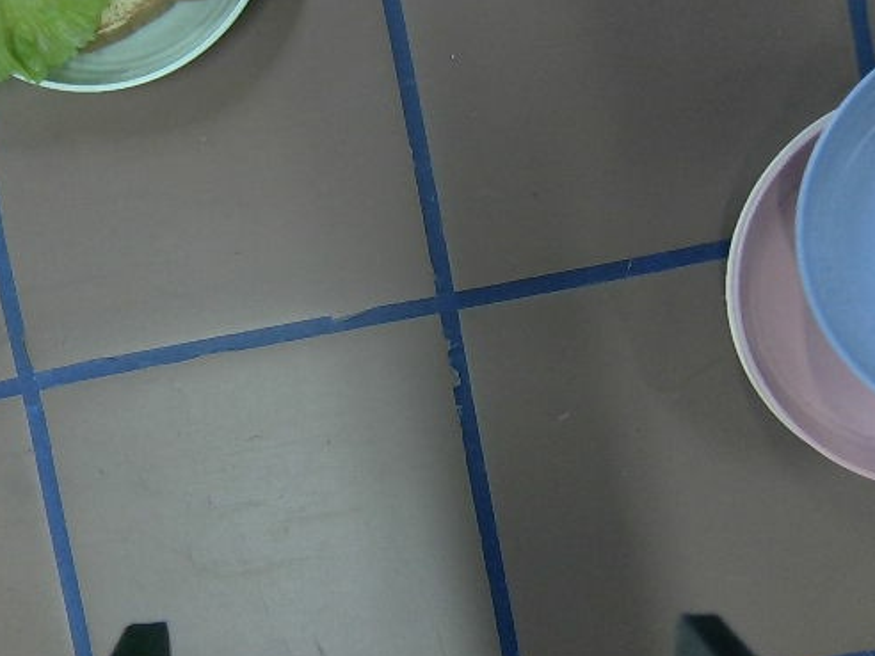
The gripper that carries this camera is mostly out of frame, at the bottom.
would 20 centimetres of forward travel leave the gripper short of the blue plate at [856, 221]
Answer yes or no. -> Yes.
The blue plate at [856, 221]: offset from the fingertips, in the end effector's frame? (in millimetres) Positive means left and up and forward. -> [-251, 89, 288]
